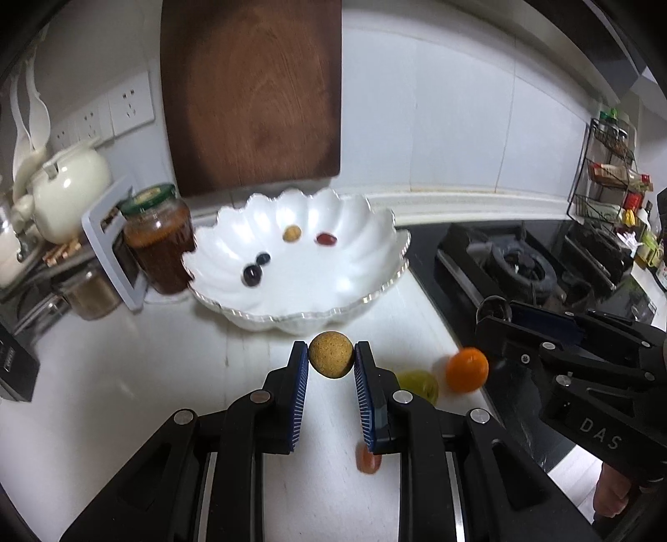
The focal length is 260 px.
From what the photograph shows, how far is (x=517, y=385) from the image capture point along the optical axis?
0.690 feet

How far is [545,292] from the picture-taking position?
258mm

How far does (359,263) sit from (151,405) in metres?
0.324

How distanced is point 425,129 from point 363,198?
197 mm

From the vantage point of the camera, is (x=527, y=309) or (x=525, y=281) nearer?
(x=527, y=309)

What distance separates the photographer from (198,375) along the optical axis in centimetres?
23.9

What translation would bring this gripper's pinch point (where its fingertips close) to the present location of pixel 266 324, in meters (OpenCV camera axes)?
(-0.059, 0.003, 0.099)

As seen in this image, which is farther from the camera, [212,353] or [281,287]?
[281,287]

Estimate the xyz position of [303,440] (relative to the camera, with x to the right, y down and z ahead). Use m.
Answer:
(-0.024, 0.138, 0.195)

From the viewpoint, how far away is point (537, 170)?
1.580 ft

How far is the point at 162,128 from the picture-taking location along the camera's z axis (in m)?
0.291

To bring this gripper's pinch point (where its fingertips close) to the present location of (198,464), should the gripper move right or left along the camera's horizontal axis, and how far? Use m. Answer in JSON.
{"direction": "left", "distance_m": 0.039}

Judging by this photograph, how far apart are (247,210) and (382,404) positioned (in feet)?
1.252

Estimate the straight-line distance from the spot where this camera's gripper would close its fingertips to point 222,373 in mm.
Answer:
172

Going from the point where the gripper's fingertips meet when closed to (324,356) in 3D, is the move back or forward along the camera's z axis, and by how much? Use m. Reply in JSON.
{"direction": "back", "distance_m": 0.018}

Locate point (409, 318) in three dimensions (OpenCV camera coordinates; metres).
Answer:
(0.095, 0.043, 0.298)

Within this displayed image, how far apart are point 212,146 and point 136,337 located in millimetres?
297

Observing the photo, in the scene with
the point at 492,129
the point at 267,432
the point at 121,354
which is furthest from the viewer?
the point at 492,129

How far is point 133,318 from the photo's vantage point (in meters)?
0.295

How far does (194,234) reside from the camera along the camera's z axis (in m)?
0.312

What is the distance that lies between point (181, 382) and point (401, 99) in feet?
1.716

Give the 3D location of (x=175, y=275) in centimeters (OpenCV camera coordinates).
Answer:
(-21.4, -1.1, 30.7)

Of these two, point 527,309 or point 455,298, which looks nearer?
point 527,309

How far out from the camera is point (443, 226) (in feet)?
1.486

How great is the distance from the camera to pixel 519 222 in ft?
1.607

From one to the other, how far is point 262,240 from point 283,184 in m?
0.108

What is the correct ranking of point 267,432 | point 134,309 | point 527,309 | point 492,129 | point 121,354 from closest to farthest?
point 267,432 → point 527,309 → point 121,354 → point 134,309 → point 492,129
